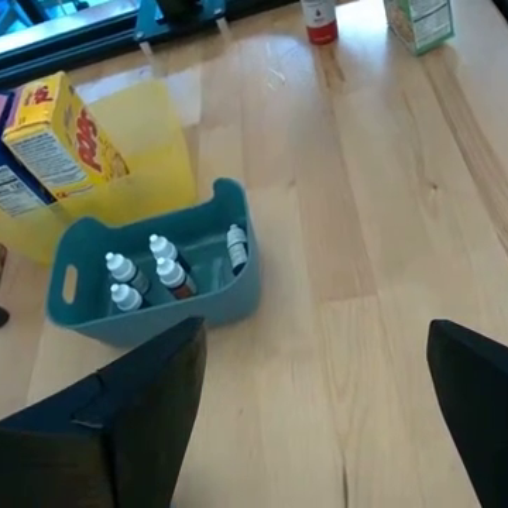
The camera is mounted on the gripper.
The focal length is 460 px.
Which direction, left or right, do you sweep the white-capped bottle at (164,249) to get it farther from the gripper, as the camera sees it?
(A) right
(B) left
B
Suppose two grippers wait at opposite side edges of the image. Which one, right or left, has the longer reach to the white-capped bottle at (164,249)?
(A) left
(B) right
B
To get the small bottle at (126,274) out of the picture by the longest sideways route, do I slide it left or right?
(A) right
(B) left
A
